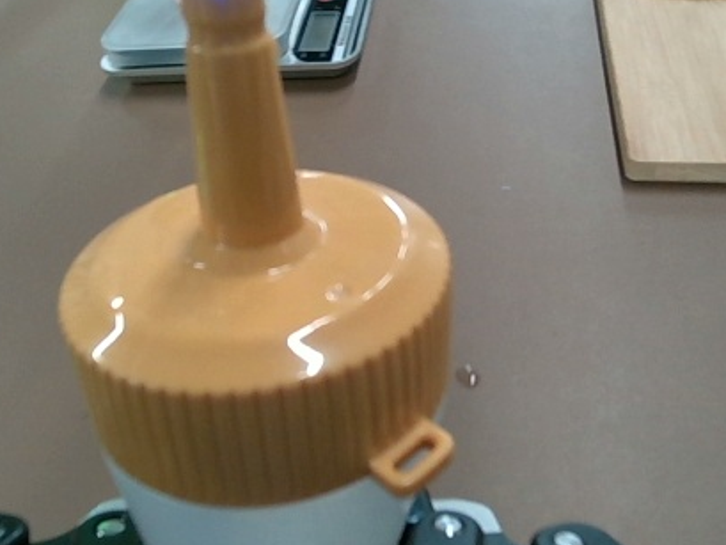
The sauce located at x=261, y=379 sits 74 mm from the camera.
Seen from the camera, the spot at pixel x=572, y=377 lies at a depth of 326 mm.
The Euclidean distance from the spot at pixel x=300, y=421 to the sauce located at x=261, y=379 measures 7 mm.
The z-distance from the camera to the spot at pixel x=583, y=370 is 327 mm.
